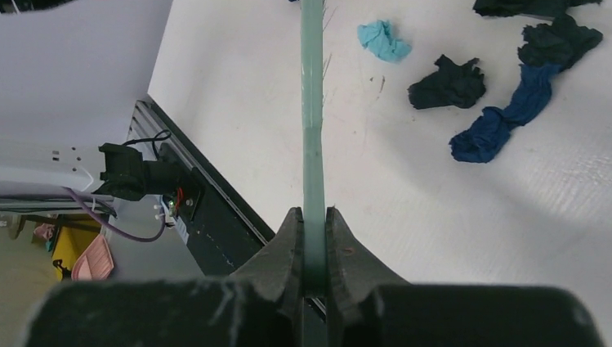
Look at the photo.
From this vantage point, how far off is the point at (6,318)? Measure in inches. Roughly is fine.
102 inches or so.
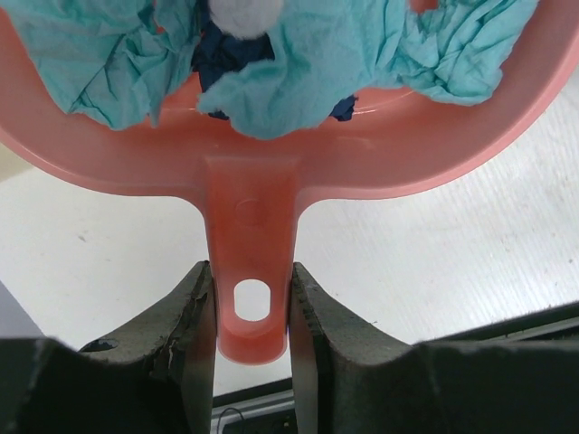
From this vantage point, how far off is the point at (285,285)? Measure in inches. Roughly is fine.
5 inches or so.
